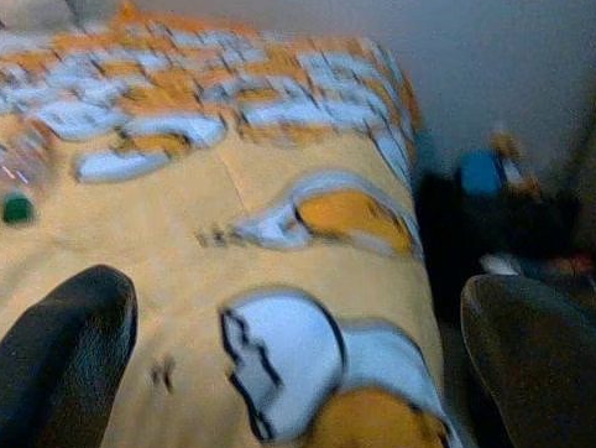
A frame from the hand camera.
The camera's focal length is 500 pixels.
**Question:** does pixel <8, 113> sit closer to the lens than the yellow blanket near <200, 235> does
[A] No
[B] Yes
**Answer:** A

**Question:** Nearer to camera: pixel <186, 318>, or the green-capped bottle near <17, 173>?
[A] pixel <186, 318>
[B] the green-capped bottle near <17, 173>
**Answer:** A

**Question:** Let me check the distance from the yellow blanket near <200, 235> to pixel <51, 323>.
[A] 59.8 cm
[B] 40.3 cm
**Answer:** B

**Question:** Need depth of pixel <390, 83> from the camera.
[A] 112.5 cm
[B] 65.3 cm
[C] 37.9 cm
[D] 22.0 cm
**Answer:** A

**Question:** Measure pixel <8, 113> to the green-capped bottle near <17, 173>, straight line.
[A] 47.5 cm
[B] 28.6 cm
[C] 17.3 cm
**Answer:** B

